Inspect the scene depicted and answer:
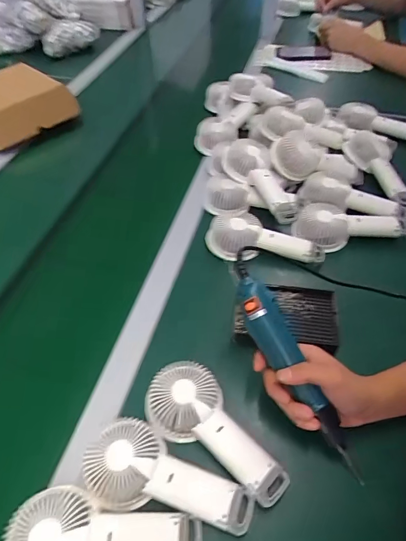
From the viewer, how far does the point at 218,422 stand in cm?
40.9

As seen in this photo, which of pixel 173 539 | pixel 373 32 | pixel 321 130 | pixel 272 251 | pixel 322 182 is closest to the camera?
pixel 173 539

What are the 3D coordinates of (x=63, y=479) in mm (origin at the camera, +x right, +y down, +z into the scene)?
(-157, 235, 414)

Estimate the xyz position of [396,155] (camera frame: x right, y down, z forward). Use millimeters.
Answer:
(397, -237, 757)

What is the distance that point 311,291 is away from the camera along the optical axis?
53.5 cm

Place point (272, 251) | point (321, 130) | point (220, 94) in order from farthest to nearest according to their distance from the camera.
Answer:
point (220, 94), point (321, 130), point (272, 251)

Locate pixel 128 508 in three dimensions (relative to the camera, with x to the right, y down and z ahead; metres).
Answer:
(-0.077, 0.245, 0.379)

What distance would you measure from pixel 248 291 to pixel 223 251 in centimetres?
17.6

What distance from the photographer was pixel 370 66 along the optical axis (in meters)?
1.07

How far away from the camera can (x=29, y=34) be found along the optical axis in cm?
105.8

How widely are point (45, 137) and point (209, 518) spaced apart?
789mm

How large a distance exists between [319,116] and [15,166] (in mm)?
653

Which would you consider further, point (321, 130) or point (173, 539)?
point (321, 130)

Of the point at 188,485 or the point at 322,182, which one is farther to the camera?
the point at 322,182

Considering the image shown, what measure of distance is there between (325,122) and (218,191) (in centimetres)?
30.5

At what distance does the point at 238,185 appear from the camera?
65.9 centimetres

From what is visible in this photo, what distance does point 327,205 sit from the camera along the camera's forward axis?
639 millimetres

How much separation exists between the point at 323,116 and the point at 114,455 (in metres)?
0.74

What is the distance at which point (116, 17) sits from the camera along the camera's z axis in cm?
119.1

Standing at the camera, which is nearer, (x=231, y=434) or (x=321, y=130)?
(x=231, y=434)

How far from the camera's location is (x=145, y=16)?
1.30m

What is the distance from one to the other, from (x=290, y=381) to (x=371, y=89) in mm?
943

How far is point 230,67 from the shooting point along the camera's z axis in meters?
1.88
